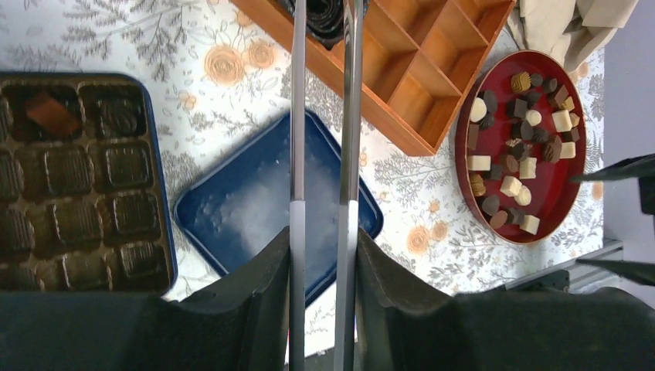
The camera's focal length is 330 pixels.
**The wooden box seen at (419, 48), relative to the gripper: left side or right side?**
Right

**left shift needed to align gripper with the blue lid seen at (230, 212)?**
Yes

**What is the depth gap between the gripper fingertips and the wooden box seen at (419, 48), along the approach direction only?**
Approx. 11.3in

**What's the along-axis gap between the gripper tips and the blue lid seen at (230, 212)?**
Approx. 4.7in

